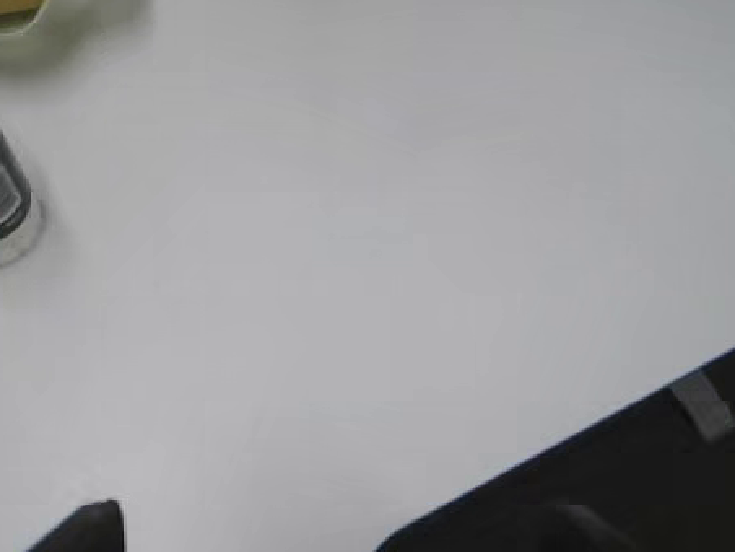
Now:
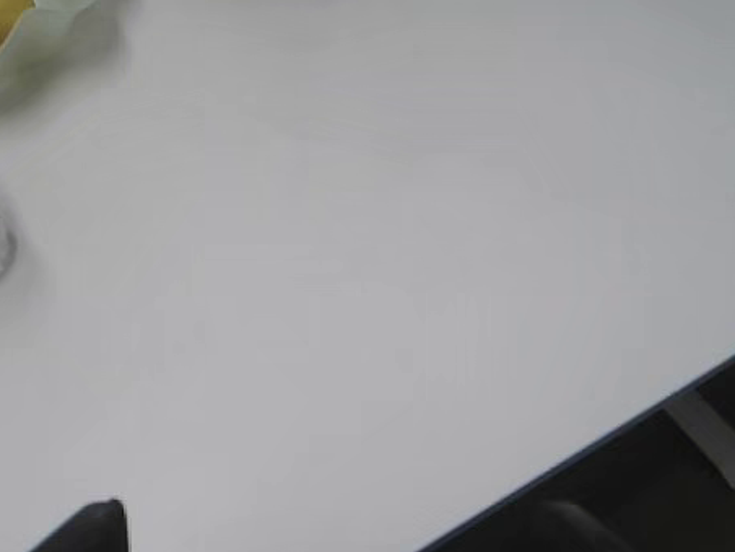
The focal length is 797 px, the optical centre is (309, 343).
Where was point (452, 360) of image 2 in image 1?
[445, 353]
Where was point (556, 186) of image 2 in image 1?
[558, 185]
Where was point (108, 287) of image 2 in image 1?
[132, 262]
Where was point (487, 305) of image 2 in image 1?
[481, 301]
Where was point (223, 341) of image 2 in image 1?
[237, 321]
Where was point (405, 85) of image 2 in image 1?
[423, 69]
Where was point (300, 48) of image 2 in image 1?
[323, 21]
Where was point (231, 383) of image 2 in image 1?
[243, 363]
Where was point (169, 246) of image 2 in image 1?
[190, 224]
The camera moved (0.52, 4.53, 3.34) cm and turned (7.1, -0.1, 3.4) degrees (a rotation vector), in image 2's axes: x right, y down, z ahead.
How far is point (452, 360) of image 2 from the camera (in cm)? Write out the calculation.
Same point in image 1: (445, 353)
Lens distortion: small
Corrected for the turn = (445, 353) rotated by (-7.1, 0.1, -3.4) degrees = (451, 444)
Parallax in y = 444 - 360 = 84 px
Pixels from centre = 444 - 343 = 101 px
Depth = (focal length * move down - pixels from centre * move ahead) / parallax = (797 * 4.53 - 101 * 3.34) / 84 = (3610.41 - 337.34) / 84 = 3273.07 / 84 = 39.0 cm
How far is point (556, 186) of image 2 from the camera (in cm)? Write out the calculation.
Same point in image 1: (558, 185)
Lens distortion: small
Corrected for the turn = (558, 185) rotated by (-7.1, 0.1, -3.4) degrees = (548, 271)
Parallax in y = 271 - 186 = 85 px
Pixels from centre = 271 - 343 = -72 px
Depth = (focal length * move down - pixels from centre * move ahead) / parallax = (797 * 4.53 - (-72) * 3.34) / 85 = (3610.41 - (-240.48)) / 85 = 3850.89 / 85 = 45.3 cm
